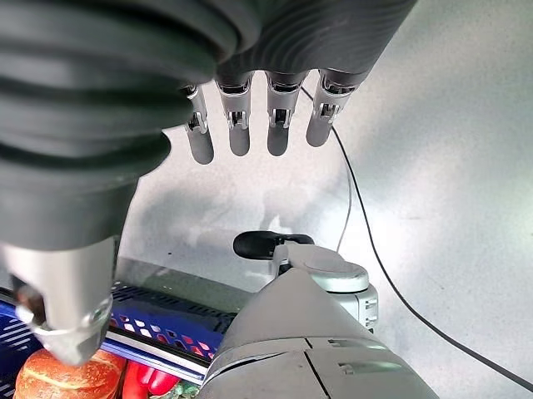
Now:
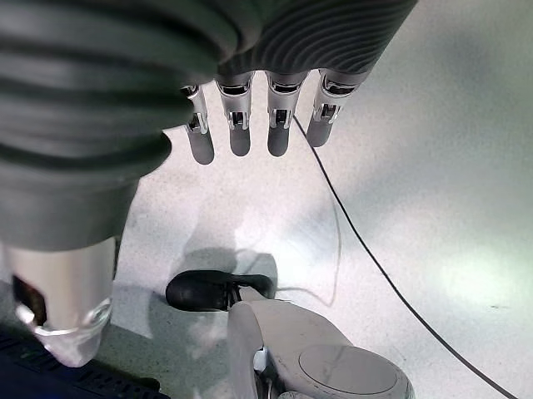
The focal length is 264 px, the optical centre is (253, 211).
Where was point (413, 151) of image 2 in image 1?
[430, 99]
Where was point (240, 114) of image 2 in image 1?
on the gripper
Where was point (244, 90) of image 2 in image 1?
on the gripper
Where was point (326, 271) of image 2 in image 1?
[357, 222]
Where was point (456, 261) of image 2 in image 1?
[488, 195]
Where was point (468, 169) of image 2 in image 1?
[492, 104]
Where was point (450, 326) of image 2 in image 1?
[487, 256]
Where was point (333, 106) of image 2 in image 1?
on the gripper
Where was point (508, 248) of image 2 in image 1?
out of view
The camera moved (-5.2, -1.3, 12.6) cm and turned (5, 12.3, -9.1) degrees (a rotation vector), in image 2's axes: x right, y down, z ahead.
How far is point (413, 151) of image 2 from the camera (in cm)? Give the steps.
In image 1: (430, 99)
Lens distortion: small
Without the rotation = (430, 99) rotated by (-5, -12.3, 9.1) degrees = (365, 157)
Parallax in x = 365 - 413 = -48 px
Pixels from centre = 365 - 253 = 112 px
Depth = (focal length * move right - pixels from centre * move ahead) / parallax = (264 * (-5.2) - 112 * 12.6) / (-48) = (-1372.8 - 1411.2) / (-48) = -2784 / (-48) = 58.0 cm
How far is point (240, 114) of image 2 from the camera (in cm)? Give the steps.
In image 1: it moves with the camera, so can't triangulate
Depth by eye ~ 14.2 cm
